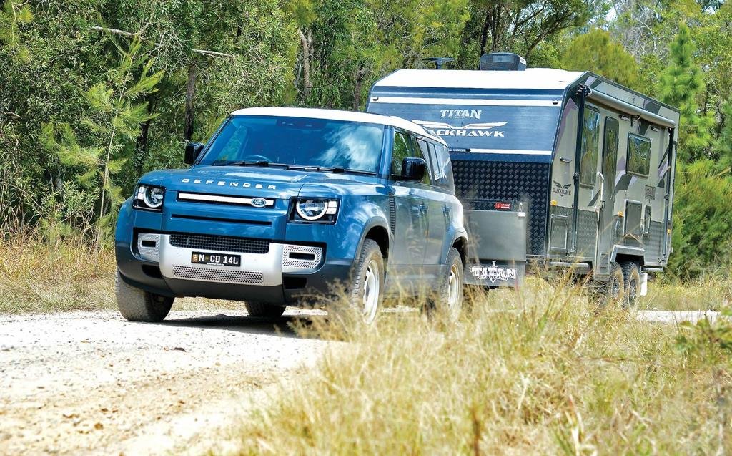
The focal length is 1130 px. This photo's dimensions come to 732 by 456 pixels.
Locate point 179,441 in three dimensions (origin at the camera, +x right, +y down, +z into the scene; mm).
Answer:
(-903, 1029, 5453)

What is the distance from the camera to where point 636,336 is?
359 inches

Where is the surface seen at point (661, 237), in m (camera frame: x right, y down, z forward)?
(4.69, 0.15, 17.91)

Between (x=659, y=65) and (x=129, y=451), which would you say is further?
(x=659, y=65)

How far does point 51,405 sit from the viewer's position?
6.12 metres

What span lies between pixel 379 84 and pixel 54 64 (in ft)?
28.6

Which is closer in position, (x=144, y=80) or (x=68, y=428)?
(x=68, y=428)

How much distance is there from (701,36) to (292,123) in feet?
135

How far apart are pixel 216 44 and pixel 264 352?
17.0 m

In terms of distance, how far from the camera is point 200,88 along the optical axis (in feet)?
80.9

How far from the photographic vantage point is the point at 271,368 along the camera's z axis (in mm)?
7531

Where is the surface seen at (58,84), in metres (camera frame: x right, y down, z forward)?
(-5.64, -2.62, 20.69)

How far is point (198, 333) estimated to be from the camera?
9281 millimetres

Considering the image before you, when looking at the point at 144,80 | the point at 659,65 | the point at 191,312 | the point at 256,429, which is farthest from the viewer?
the point at 659,65

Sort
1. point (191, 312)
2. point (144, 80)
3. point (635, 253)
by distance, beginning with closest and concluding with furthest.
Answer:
point (191, 312) < point (635, 253) < point (144, 80)

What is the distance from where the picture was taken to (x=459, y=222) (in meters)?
12.3

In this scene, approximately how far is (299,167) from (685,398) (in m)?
4.64

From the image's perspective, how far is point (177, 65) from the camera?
949 inches

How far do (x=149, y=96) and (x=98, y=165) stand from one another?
7.24 m

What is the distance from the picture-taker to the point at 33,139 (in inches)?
818

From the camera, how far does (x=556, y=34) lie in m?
43.5

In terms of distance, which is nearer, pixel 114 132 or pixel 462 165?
pixel 462 165

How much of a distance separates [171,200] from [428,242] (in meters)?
2.79
